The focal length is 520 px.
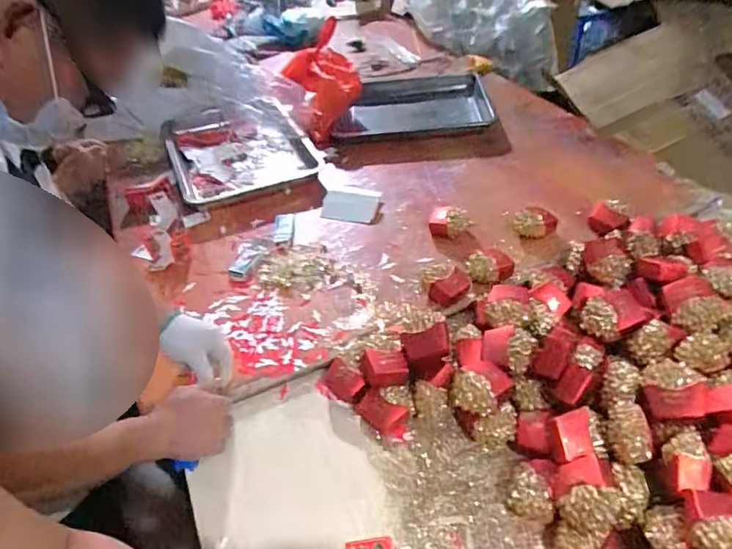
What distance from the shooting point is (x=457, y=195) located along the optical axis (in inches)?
48.58

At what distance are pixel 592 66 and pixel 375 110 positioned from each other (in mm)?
673

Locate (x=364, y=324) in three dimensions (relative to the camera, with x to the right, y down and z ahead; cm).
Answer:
(-0.2, 8.8, 91.6)

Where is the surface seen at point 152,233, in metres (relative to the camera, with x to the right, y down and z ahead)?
(-0.464, -0.088, 1.130)

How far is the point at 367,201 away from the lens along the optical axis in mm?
1233

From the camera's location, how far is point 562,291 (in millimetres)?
892

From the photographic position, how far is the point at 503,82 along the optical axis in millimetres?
1822

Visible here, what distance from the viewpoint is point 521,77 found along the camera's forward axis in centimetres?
198.7

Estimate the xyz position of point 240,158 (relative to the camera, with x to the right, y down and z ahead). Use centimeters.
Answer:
(-36.9, -34.3, 153.3)

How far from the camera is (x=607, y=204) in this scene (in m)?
1.04

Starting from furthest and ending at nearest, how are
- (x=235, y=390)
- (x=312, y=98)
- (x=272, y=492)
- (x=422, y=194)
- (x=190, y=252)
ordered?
1. (x=312, y=98)
2. (x=422, y=194)
3. (x=190, y=252)
4. (x=235, y=390)
5. (x=272, y=492)

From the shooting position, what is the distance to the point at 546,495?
0.66m

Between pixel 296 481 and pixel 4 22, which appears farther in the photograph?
pixel 296 481

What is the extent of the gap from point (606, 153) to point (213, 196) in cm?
98.8

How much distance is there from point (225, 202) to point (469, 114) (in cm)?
80.8

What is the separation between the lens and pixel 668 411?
2.146 ft

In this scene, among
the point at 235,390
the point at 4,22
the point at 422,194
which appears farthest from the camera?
the point at 422,194

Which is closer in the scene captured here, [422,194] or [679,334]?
[679,334]

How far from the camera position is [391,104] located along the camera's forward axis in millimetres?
1737

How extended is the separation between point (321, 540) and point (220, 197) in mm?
857

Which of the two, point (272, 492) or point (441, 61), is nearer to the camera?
point (272, 492)

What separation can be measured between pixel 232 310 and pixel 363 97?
3.090ft

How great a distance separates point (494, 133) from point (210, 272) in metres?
0.83
